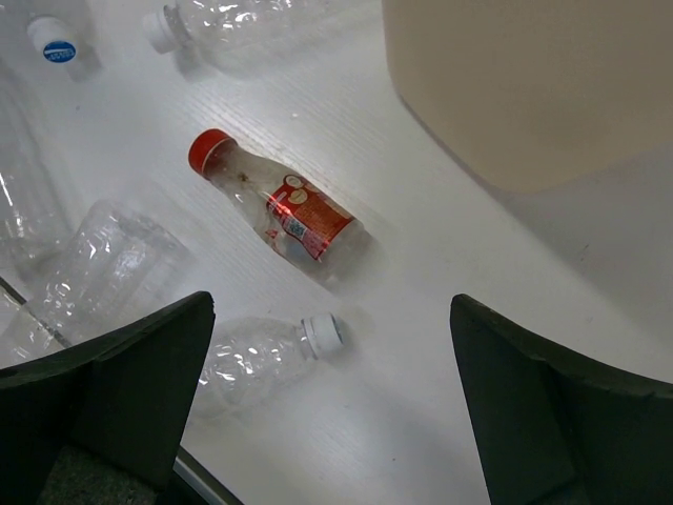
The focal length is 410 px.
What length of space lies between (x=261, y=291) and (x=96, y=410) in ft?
0.881

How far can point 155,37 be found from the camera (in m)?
0.331

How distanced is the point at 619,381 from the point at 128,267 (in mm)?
372

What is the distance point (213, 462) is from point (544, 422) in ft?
1.104

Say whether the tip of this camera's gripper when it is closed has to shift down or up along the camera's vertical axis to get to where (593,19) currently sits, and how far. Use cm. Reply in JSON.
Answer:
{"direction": "up", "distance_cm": 9.0}

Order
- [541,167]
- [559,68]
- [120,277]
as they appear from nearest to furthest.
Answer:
[559,68] → [541,167] → [120,277]

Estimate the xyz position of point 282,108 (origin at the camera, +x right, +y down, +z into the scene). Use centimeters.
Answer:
(-5.5, -12.2, 35.8)

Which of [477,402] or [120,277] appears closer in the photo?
[477,402]

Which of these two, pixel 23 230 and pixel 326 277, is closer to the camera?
pixel 326 277

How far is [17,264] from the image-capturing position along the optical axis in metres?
0.367

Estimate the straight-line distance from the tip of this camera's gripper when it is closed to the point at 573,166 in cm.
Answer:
16.4

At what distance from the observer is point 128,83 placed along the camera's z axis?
0.371m

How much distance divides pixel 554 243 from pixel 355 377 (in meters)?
0.195

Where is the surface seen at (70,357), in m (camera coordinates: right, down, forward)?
(-0.058, 0.023, 0.086)

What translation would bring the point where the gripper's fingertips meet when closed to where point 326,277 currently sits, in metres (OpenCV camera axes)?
(-0.010, 0.004, 0.196)

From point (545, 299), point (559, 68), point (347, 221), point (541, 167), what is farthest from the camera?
point (545, 299)

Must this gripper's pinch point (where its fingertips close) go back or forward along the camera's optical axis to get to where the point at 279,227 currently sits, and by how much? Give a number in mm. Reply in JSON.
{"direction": "forward", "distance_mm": 159}

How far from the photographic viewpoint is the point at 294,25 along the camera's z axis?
0.361 m

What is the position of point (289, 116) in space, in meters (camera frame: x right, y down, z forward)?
(-0.049, -0.115, 0.357)

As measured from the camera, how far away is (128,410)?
0.093m

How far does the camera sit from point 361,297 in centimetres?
34.2

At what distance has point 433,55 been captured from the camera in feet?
0.761

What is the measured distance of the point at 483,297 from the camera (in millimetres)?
334

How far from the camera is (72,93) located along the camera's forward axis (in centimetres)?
37.4

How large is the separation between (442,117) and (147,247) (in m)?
0.267

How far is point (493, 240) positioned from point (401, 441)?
0.179m
